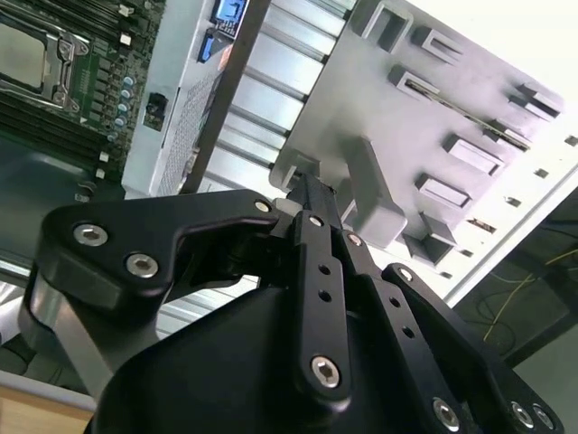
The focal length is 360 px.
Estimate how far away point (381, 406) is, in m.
0.072
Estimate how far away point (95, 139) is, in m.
0.352
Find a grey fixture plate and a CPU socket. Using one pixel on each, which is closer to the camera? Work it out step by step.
Grey fixture plate: at (354, 103), depth ≈ 33.8 cm
CPU socket: at (39, 51), depth ≈ 30.5 cm
Depths: 30.5 < 33.8
Closer to the camera: CPU socket
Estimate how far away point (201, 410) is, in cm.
5.6
